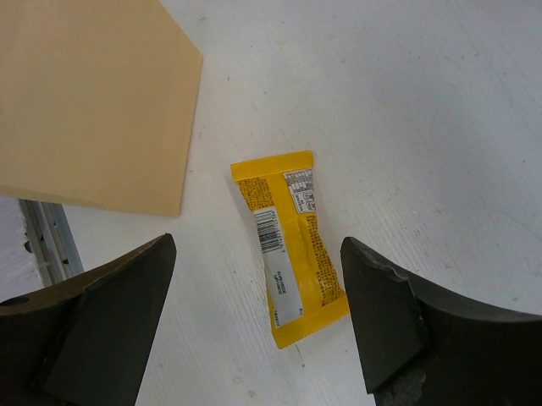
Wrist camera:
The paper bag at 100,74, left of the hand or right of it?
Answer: Left.
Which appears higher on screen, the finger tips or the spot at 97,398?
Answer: The finger tips.
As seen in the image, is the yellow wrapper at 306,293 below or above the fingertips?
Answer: Below.
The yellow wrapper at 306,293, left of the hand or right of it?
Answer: Right.
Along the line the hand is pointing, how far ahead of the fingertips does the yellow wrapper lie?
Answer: 0.8 in.
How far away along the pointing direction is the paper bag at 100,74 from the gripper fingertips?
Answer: 3.6 in.
